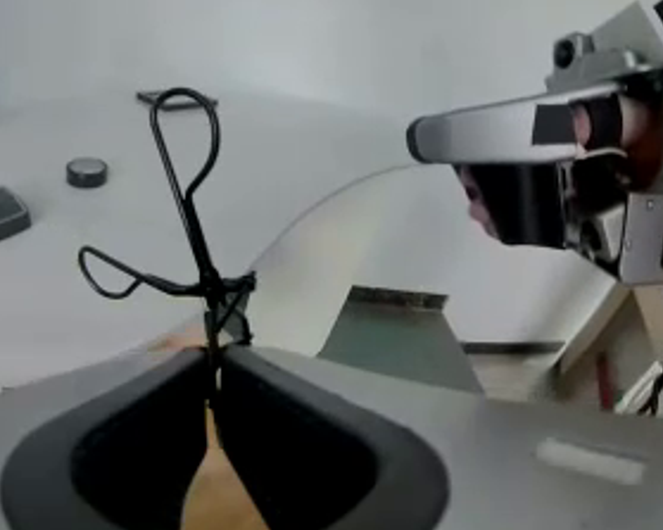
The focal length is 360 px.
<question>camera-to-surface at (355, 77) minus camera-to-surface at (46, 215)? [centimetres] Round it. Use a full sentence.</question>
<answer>The surface at (355, 77) is farther from the camera than the surface at (46, 215) by 75 cm.</answer>
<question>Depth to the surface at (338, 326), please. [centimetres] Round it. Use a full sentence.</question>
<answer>The camera sees the surface at (338, 326) at a depth of 144 cm.</answer>
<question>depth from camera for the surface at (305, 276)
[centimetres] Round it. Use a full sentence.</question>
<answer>From where the picture was taken, the surface at (305, 276) is about 100 cm away.</answer>
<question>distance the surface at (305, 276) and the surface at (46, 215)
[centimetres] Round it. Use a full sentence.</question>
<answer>The actual distance between the surface at (305, 276) and the surface at (46, 215) is close to 76 cm.</answer>
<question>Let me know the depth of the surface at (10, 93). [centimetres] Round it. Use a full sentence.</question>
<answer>The surface at (10, 93) appears at a camera distance of 77 cm.</answer>
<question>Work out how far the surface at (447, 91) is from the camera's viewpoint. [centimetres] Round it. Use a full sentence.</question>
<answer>From where the picture was taken, the surface at (447, 91) is about 111 cm away.</answer>
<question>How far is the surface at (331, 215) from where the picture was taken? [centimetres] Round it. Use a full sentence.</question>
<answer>The depth of the surface at (331, 215) is 89 cm.</answer>
